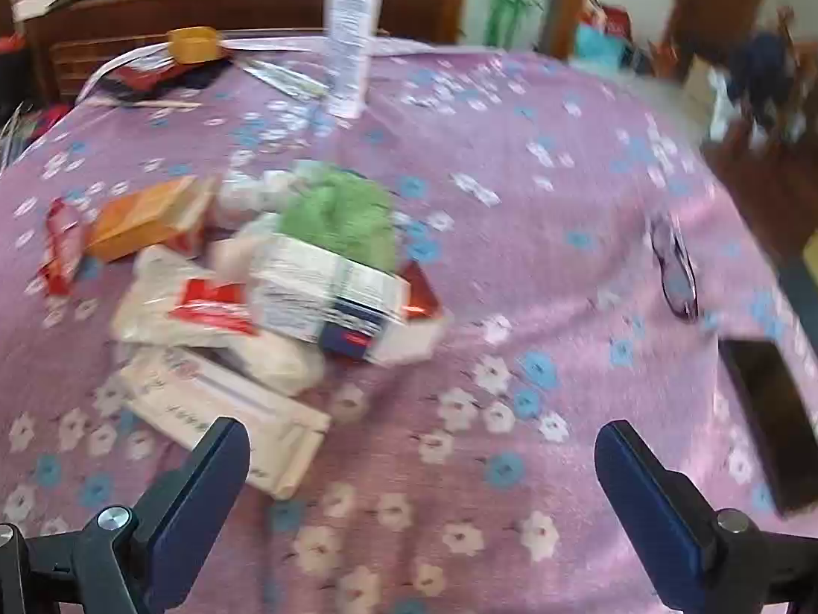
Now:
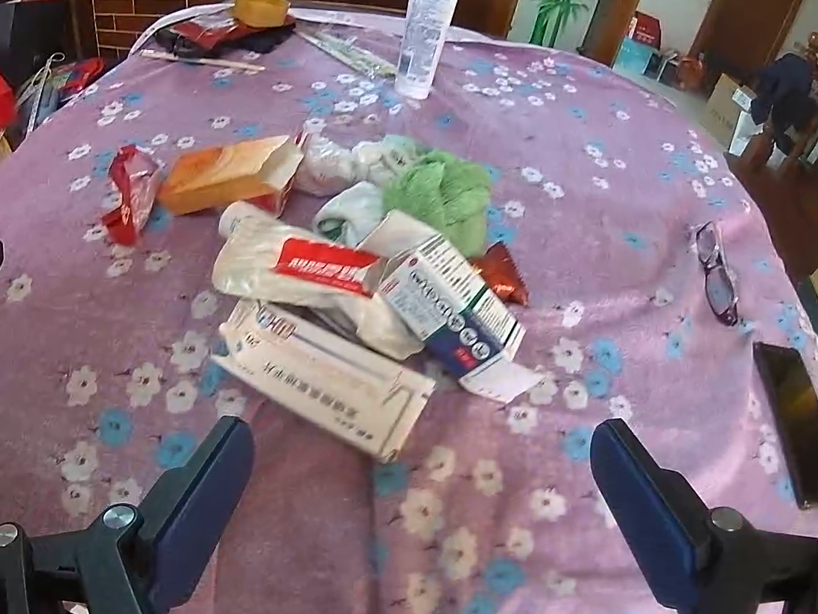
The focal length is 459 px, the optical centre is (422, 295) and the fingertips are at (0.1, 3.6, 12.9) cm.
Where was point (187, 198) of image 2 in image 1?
[113, 245]
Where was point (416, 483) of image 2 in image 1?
[312, 519]
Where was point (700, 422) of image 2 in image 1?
[655, 432]
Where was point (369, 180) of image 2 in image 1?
[277, 210]
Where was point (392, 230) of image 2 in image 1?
[284, 261]
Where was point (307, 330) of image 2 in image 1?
[209, 370]
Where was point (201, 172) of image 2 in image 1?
[122, 218]
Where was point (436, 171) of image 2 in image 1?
[320, 195]
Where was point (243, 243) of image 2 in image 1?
[151, 287]
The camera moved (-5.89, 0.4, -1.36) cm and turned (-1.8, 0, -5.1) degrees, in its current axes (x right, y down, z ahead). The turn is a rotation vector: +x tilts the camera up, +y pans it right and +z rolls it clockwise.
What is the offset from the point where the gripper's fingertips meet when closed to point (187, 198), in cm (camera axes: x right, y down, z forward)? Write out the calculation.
Same point in image 1: (113, 245)
Lens distortion: too large to triangulate
Depth by eye ≈ 29.5 cm
Right of the camera ≈ -17.0 cm
Down from the camera ≈ -7.0 cm
Offset = (right, down, depth) − fingertips = (-17.0, -7.0, 29.5) − (0.1, 3.6, 12.9) = (-17.1, -10.6, 16.6) cm
If I closed now, would that point be between the fingertips? no
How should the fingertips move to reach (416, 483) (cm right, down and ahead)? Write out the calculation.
Same point in image 1: (312, 519)
Lens distortion: too large to triangulate
Depth by eye ≈ 21.2 cm
Right of the camera ≈ -0.3 cm
Down from the camera ≈ 9.2 cm
Offset = (right, down, depth) − fingertips = (-0.3, 9.2, 21.2) − (0.1, 3.6, 12.9) = (-0.4, 5.6, 8.3) cm
If I closed now, would that point be between the fingertips? no
